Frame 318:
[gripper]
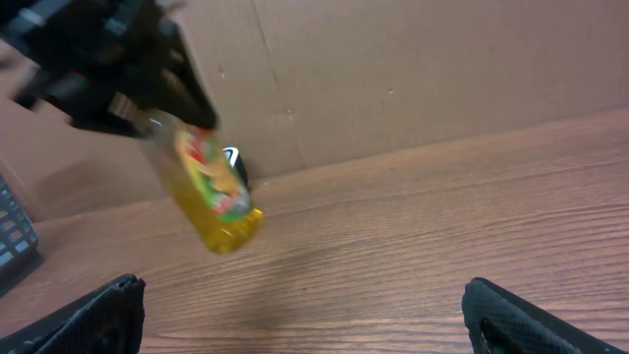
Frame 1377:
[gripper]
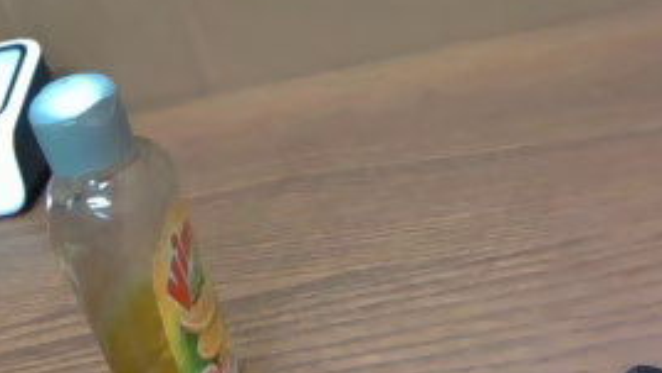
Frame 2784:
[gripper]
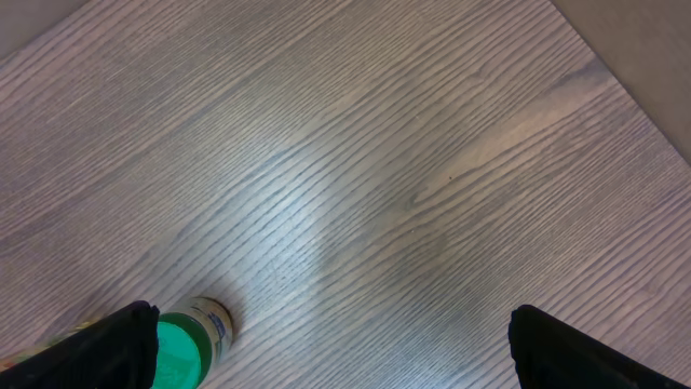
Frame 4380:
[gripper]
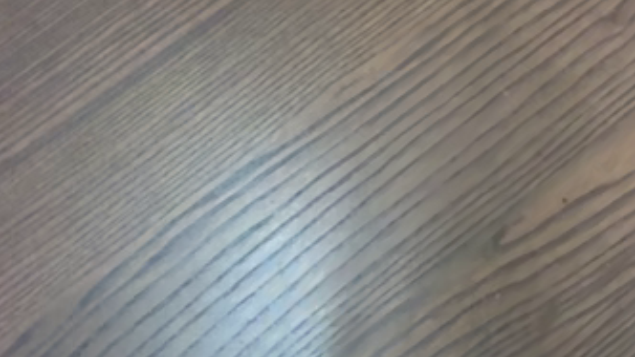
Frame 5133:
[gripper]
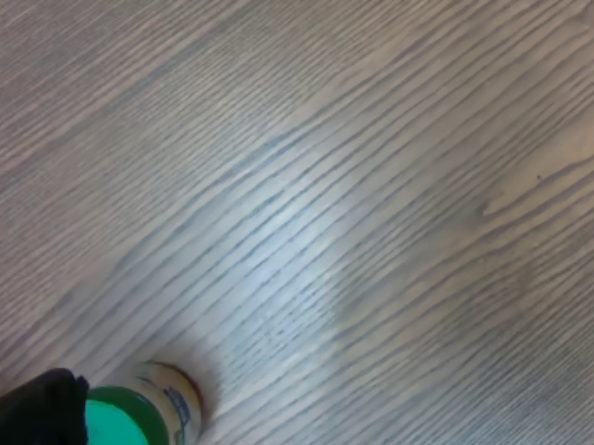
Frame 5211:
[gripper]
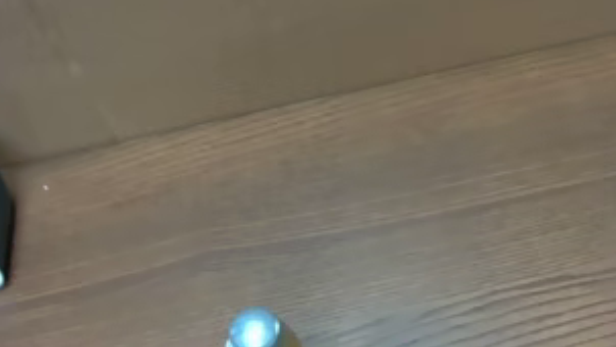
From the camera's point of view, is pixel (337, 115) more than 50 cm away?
Yes
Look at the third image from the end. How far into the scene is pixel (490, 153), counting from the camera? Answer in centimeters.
~35.8 cm
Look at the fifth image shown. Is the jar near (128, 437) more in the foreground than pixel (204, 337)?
Yes
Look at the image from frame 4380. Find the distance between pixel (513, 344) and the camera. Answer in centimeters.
~34.0 cm
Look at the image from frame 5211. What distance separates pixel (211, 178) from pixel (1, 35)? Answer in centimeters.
~22.8 cm
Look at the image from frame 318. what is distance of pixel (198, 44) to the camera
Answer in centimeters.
~58.1 cm
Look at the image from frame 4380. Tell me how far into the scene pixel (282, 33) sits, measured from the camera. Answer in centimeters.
~37.7 cm
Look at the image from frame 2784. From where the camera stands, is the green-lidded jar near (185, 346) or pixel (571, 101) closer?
The green-lidded jar near (185, 346)
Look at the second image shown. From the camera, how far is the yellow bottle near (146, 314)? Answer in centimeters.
~28.7 cm
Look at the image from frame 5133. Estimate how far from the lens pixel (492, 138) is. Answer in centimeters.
~34.7 cm
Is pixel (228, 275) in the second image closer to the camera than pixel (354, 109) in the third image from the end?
No
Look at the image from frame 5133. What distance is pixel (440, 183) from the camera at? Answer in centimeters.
~35.0 cm
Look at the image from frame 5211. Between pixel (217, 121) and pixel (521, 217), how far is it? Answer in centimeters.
~32.8 cm
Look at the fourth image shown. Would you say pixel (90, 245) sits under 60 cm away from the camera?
Yes
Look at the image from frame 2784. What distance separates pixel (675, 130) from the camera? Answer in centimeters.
~37.2 cm
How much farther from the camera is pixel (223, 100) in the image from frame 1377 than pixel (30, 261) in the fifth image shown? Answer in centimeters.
25.0 cm
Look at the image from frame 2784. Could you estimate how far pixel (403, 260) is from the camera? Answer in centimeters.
~35.5 cm
